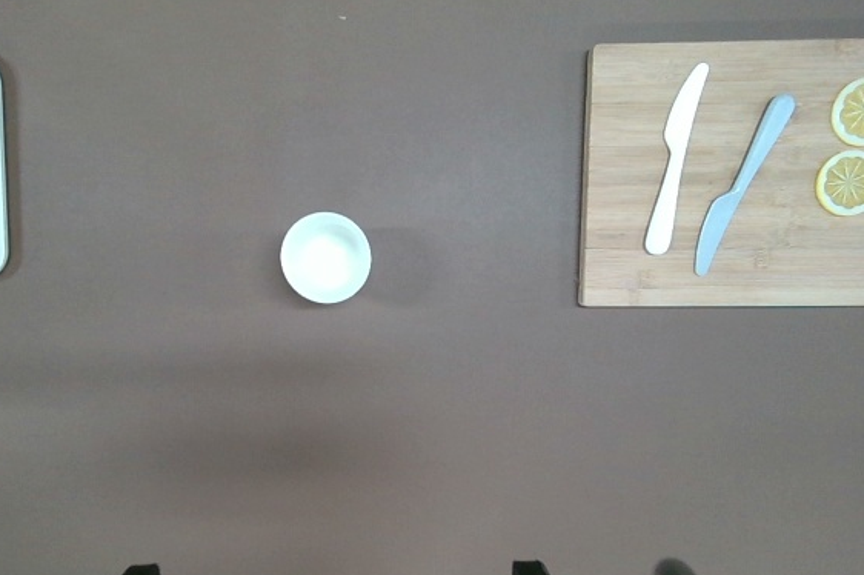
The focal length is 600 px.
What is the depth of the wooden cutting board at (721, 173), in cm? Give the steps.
Real size ≈ 23.9 cm
Opposite edges: (721, 42), (721, 305)
Size in pixels = 305 - 42 = 263 px
Depth = focal length · real size / size in pixels = 600 · 23.9 / 263 = 54.5 cm
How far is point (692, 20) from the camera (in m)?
0.541
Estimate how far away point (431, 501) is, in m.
0.615
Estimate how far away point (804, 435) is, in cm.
59.4
